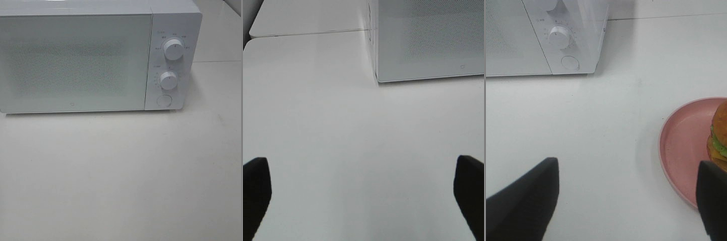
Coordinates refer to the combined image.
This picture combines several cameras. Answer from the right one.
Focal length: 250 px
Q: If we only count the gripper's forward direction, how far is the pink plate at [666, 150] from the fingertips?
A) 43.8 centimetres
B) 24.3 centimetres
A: B) 24.3 centimetres
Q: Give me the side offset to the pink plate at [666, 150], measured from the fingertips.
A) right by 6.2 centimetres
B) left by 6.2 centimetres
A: A) right by 6.2 centimetres
